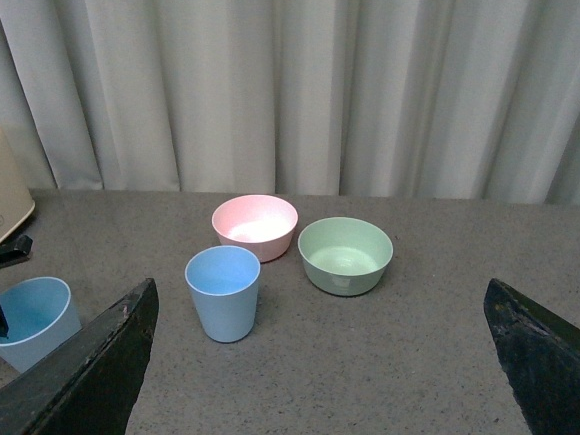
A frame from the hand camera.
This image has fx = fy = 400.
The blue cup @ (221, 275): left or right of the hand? From what I can see, left.
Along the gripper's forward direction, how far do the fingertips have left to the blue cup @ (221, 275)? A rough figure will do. 27 cm from the fingertips.
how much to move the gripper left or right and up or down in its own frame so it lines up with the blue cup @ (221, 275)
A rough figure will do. Move the gripper 8 cm to the left and 23 cm down.
